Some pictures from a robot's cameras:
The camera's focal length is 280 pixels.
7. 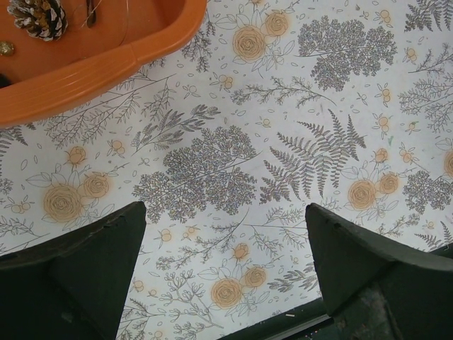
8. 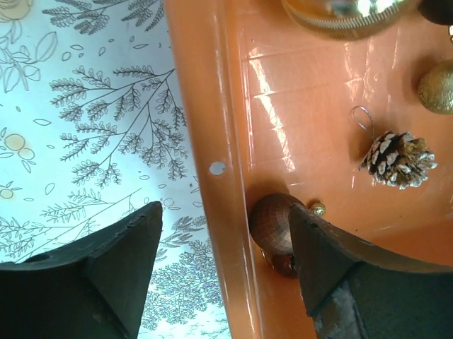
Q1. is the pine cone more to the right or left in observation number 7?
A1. Left

